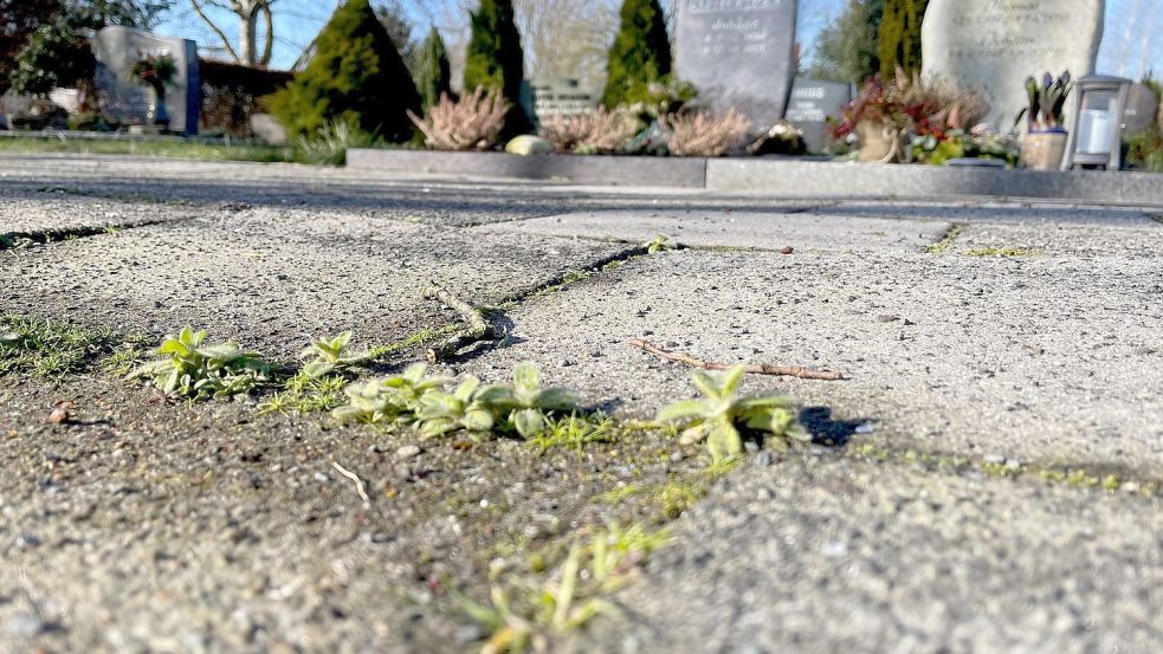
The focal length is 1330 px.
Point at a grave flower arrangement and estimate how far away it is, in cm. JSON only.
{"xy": [911, 118], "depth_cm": 372.7}
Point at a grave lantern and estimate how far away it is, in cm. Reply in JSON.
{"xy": [1097, 122], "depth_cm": 357.4}
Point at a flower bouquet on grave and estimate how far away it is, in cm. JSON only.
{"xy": [1045, 122], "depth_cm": 373.4}
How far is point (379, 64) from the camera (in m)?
5.076
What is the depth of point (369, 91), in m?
5.062
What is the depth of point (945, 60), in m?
5.003
